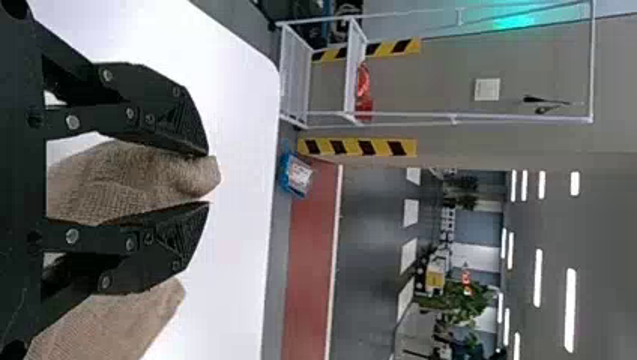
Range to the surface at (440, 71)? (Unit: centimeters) 189.0
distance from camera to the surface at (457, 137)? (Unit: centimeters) 182.5
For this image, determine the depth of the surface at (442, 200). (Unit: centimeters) 1350.7
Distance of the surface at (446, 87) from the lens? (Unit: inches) 73.5
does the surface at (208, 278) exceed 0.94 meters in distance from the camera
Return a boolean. false
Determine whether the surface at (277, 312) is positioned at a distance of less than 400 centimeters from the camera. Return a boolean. true
